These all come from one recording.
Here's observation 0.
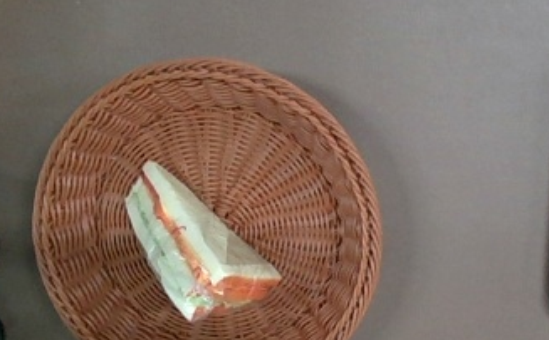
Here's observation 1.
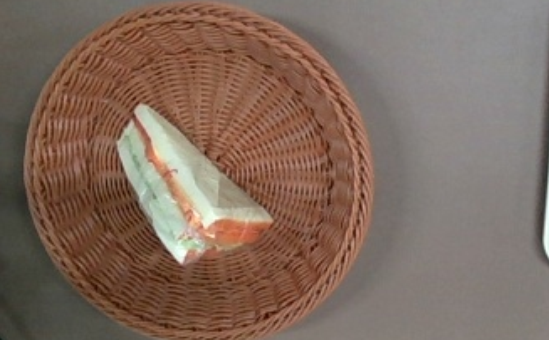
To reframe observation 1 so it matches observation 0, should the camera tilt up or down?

up

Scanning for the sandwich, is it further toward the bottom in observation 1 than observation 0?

no

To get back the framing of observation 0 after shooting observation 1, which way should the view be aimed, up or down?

up

